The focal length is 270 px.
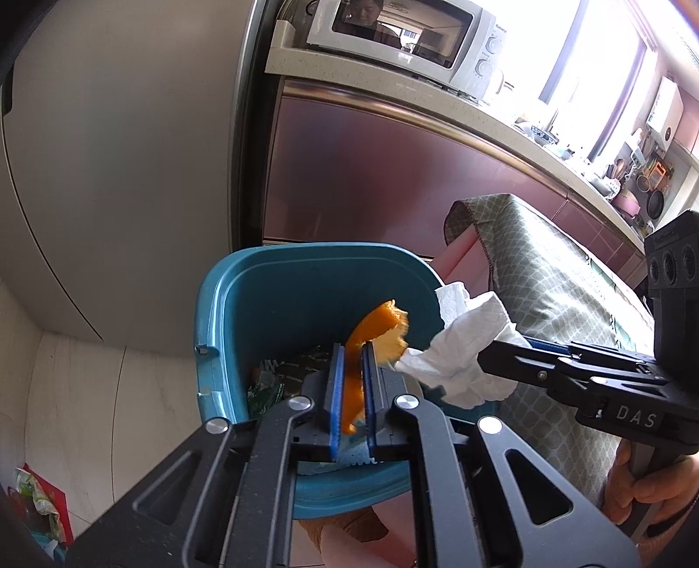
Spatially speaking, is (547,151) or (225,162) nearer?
(225,162)

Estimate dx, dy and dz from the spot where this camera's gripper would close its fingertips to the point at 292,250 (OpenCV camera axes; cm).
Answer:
(-4.8, -6.0, 7.7)

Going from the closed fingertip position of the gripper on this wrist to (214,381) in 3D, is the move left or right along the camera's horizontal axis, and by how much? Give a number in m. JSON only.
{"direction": "left", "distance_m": 0.078}

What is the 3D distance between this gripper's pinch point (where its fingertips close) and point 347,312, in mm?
153

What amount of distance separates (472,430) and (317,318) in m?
0.227

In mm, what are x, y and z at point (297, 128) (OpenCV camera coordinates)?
(-86, -236, 361)

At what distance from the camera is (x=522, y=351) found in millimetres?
116

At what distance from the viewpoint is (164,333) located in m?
0.581

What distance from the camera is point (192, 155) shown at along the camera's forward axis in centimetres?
27.5

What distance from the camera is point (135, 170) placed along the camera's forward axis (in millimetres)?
260

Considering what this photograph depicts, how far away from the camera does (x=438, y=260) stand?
17.67 inches

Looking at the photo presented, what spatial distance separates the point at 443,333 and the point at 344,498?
10.9cm

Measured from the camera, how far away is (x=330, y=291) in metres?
0.256

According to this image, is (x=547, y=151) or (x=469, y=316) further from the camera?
(x=547, y=151)

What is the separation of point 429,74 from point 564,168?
38.4 cm

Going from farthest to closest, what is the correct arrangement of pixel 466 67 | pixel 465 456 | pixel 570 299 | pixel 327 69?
1. pixel 466 67
2. pixel 327 69
3. pixel 570 299
4. pixel 465 456

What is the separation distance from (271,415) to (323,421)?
0.051ft

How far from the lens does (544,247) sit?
247mm

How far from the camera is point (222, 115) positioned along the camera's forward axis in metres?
0.246

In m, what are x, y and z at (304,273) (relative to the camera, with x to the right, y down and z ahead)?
(-0.041, -0.007, 0.229)

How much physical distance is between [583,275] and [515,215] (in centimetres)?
12.6

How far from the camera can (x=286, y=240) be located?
1.791 feet

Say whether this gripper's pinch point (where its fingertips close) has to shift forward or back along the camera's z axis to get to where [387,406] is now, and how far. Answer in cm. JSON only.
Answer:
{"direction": "back", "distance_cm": 5.3}

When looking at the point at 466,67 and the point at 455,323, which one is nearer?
the point at 455,323

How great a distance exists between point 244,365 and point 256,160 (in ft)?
1.112

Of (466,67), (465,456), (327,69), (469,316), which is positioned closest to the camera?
(465,456)

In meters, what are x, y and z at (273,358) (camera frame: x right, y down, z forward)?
(-0.095, 0.091, 0.302)
